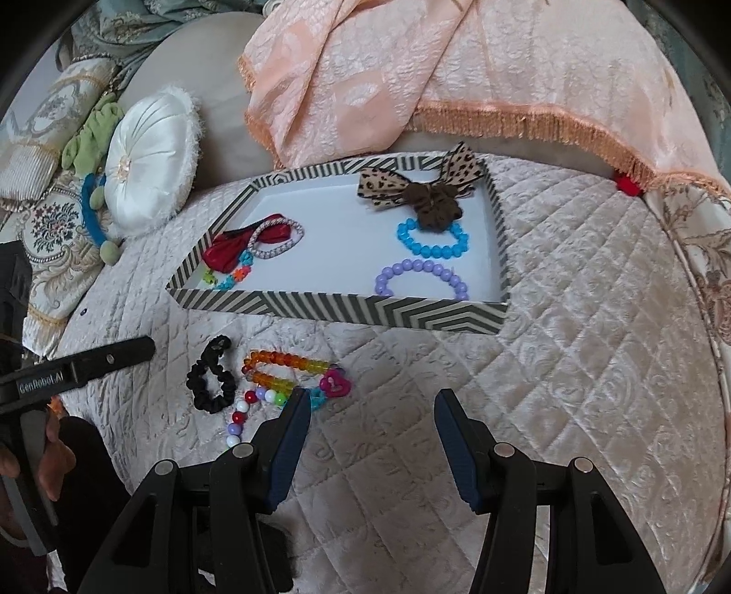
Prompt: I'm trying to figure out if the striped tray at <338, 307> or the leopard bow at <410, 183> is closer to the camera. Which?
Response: The striped tray.

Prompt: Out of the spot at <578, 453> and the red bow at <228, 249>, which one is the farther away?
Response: The red bow at <228, 249>.

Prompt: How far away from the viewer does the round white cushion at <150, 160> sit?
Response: Approx. 39 cm.

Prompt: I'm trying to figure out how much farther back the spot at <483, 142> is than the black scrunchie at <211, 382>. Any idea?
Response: Approx. 14 cm.

